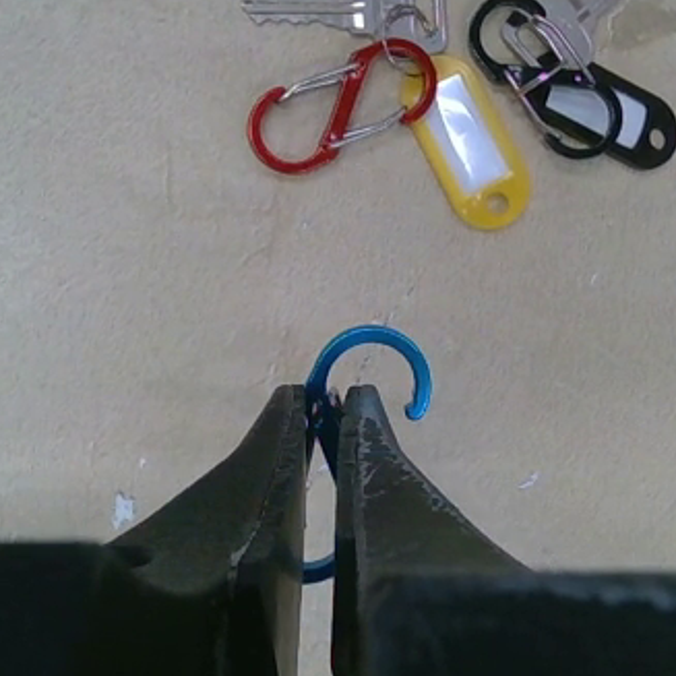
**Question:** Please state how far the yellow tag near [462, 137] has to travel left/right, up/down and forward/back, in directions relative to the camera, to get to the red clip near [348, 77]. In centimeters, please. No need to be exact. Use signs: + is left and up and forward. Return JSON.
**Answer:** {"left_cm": 3, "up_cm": 1, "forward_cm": -1}

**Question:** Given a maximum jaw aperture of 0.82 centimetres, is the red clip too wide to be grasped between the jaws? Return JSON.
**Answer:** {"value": true}

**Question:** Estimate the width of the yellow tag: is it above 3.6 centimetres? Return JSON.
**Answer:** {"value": false}

